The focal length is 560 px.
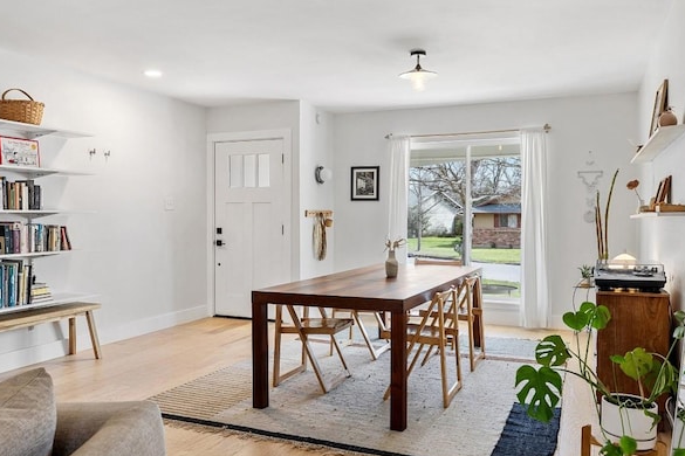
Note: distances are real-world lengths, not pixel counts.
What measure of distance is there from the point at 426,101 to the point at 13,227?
12.7ft

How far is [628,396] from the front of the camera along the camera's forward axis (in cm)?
255

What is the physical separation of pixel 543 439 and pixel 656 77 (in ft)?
8.80

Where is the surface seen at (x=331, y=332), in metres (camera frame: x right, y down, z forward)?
(-0.06, 0.64, 3.44)

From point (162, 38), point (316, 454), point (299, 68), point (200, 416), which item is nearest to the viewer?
point (316, 454)

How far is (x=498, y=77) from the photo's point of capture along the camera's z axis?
4.78m

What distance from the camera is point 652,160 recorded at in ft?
13.9

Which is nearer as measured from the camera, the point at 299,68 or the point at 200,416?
the point at 200,416

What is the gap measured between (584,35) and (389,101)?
237 cm

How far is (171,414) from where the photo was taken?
124 inches

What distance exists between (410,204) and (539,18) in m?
3.14

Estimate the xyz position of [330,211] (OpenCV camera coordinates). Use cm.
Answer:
(-13, -19, 640)

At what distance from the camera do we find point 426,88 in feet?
17.0

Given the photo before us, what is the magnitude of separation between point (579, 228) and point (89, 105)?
15.3 ft

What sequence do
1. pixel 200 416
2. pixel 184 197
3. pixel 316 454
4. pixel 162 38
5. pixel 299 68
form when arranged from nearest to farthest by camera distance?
pixel 316 454
pixel 200 416
pixel 162 38
pixel 299 68
pixel 184 197

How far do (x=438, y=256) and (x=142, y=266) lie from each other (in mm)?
3090

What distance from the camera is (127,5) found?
126 inches

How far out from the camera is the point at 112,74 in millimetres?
4713

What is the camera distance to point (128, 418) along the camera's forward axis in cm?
129

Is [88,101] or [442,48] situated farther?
[88,101]

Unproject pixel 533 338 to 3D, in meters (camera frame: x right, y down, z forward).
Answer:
(1.75, 1.02, 5.15)

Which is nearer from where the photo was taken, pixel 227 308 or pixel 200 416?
pixel 200 416

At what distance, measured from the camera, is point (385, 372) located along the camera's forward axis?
395cm
